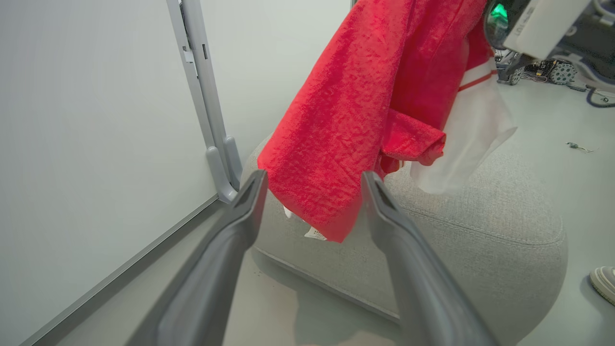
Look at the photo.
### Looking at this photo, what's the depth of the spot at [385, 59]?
18.6 cm

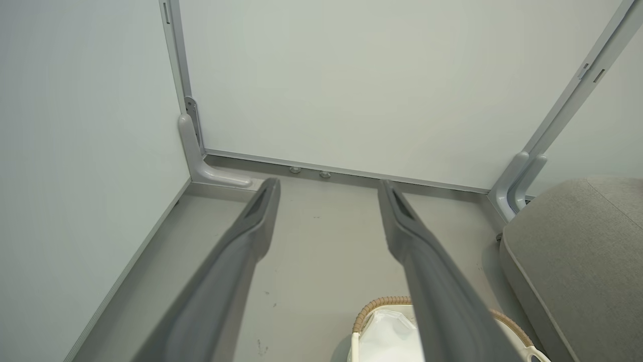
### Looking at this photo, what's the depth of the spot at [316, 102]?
63.7 cm

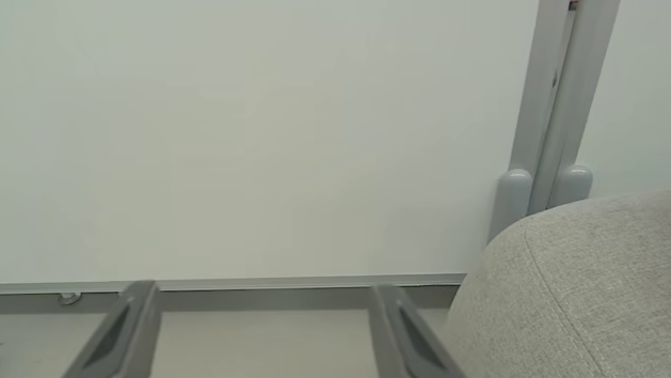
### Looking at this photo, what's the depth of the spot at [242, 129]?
64.2 cm

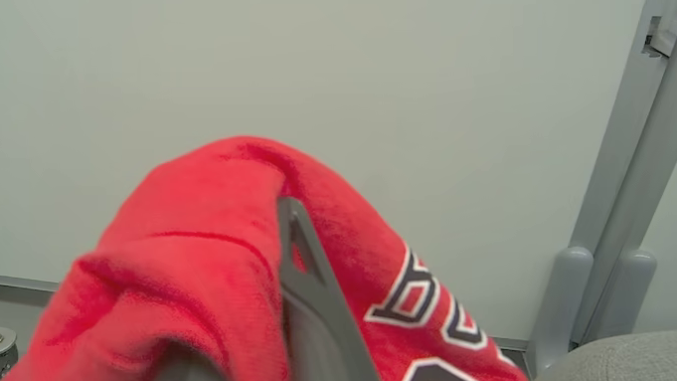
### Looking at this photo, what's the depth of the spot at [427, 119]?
56.3 cm

